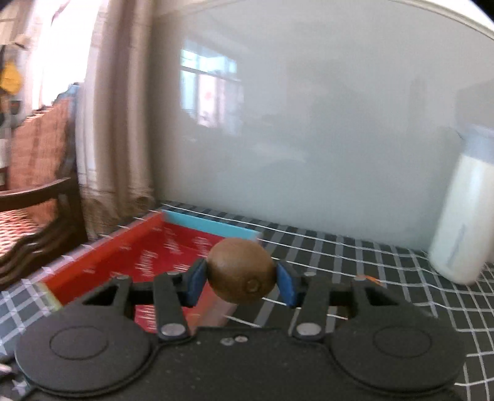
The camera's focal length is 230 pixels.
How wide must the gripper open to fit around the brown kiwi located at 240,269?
around 1.4 inches
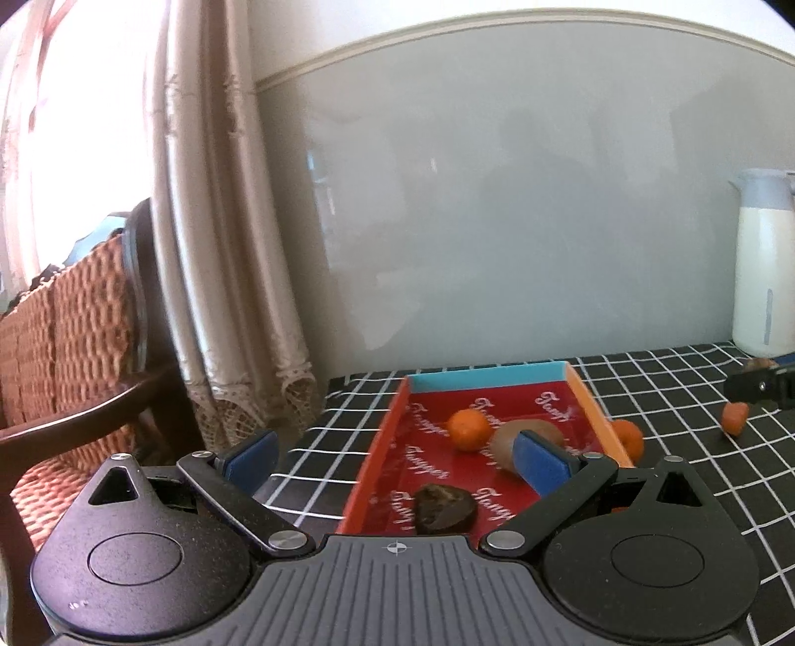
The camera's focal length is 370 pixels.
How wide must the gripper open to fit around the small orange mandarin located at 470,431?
around 1.4 inches
